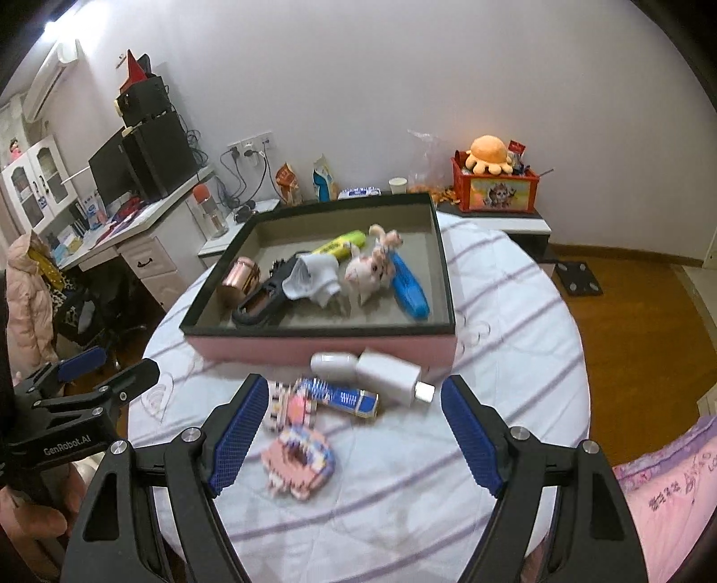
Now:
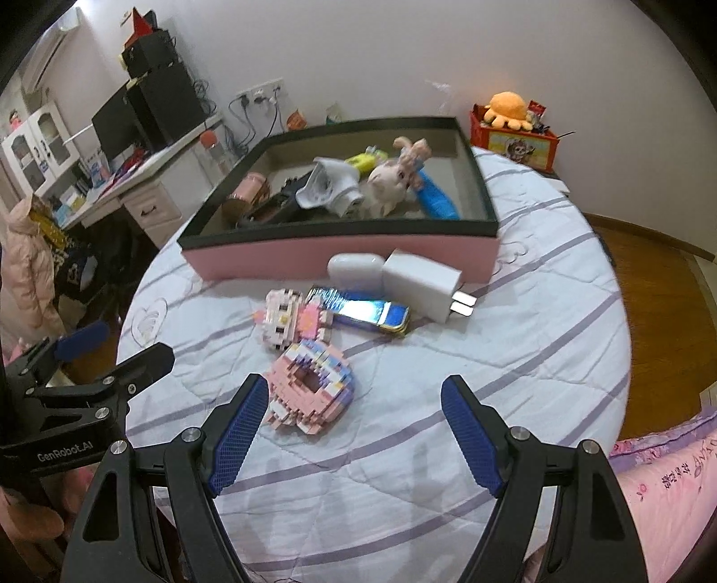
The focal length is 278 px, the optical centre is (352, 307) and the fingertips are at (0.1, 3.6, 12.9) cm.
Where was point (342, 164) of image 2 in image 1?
[321, 257]
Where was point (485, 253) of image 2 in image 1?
[444, 348]
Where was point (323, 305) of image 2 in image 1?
[308, 394]
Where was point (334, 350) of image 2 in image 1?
[317, 434]
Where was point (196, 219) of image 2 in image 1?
[194, 306]
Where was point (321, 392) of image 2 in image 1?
[308, 468]
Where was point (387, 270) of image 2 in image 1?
[359, 369]
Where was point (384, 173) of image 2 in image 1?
[359, 269]
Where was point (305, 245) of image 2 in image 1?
[291, 343]
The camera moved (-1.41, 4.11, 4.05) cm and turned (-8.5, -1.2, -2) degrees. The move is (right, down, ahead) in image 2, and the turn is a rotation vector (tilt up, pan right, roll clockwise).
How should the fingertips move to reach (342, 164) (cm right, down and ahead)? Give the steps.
Match in image 1: (321, 257)
Lens distortion: too large to triangulate
Estimated depth ≈ 24.3 cm
Right of the camera ≈ -1.0 cm
Down from the camera ≈ -13.8 cm
Offset = (right, down, depth) - fingertips = (-1.0, -13.8, 24.3) - (0.1, 3.6, 12.9) = (-1.1, -17.4, 11.4) cm
Would closing now pinch that exact spot? no
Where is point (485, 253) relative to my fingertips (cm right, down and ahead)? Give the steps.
Match in image 1: (444, 348)
Lens distortion: too large to triangulate
Estimated depth ≈ 17.8 cm
Right of the camera ≈ 9.4 cm
Down from the camera ≈ -3.8 cm
Offset = (right, down, depth) - fingertips = (9.4, -3.8, 17.8) - (0.1, 3.6, 12.9) = (9.3, -7.4, 4.9) cm
Would closing now pinch that exact spot? no
